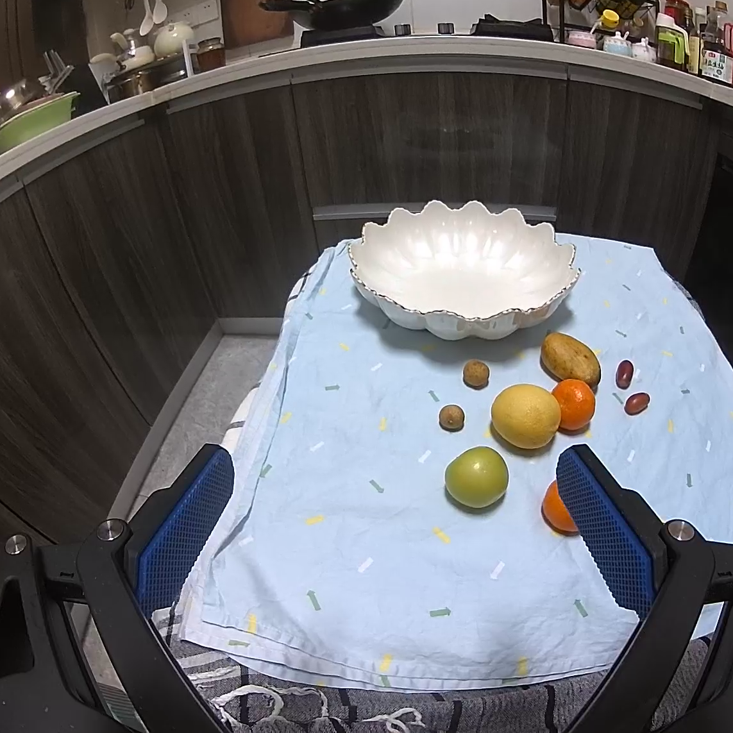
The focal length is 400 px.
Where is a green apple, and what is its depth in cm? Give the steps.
Position in the image: (476, 476)
Edges: (451, 495), (504, 460)
Size in pixels = sqrt((504 - 451)^2 + (495 - 460)^2) = 64 px
Real size: about 4.6 cm
Depth = focal length * real size / size in pixels = 400 * 4.6 / 64 = 28.7 cm
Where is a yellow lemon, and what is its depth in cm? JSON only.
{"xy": [526, 413], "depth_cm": 29.9}
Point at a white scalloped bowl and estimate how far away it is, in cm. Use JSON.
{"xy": [454, 274], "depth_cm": 53.4}
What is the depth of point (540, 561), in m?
0.241
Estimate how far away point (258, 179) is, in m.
0.853
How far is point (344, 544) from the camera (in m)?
0.266
